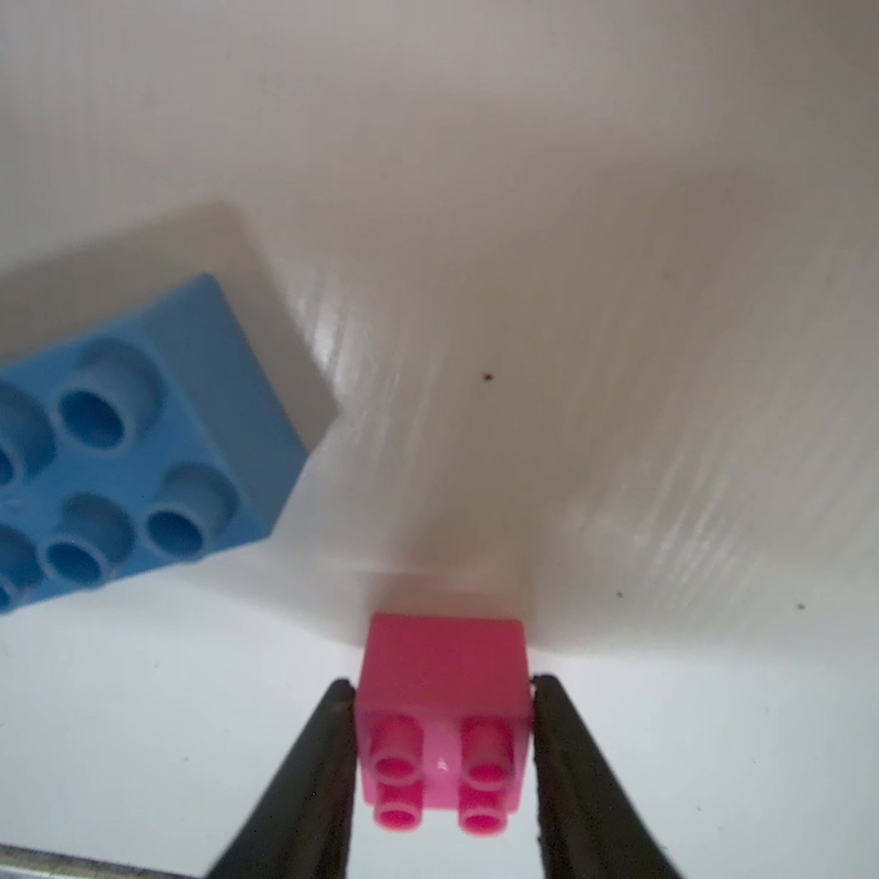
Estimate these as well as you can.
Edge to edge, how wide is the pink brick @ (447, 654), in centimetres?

3.0 centimetres

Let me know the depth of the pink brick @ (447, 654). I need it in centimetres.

9.1 centimetres

